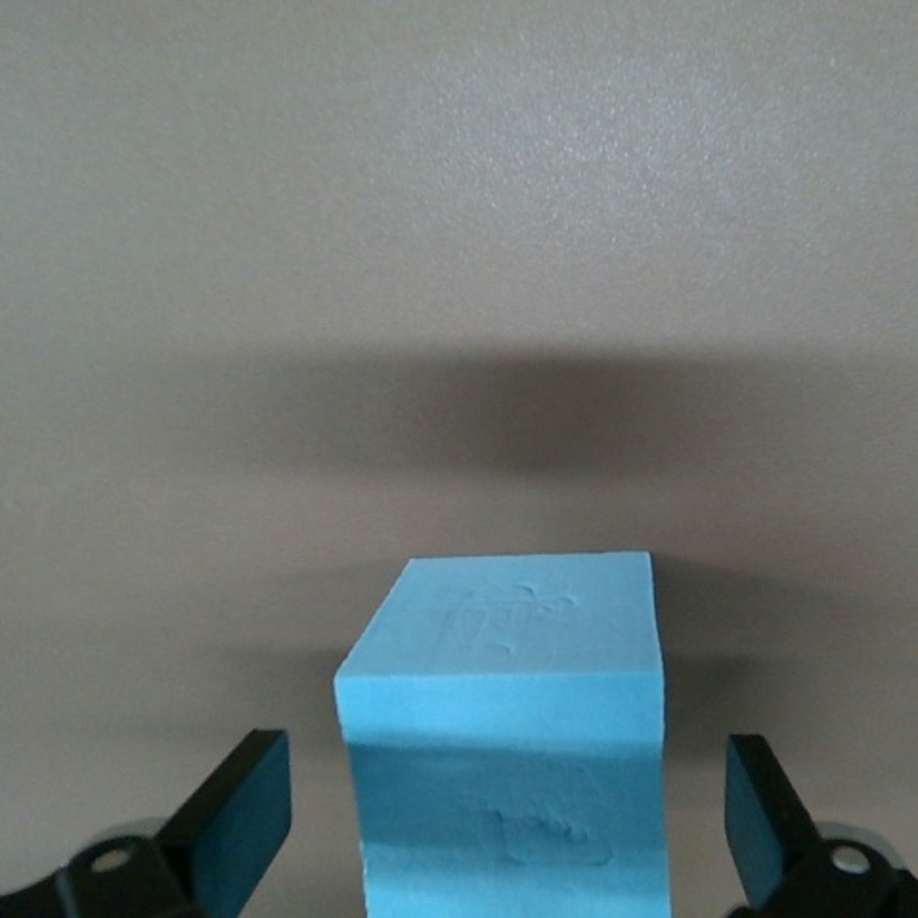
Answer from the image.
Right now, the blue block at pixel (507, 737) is 4cm from the gripper tips.
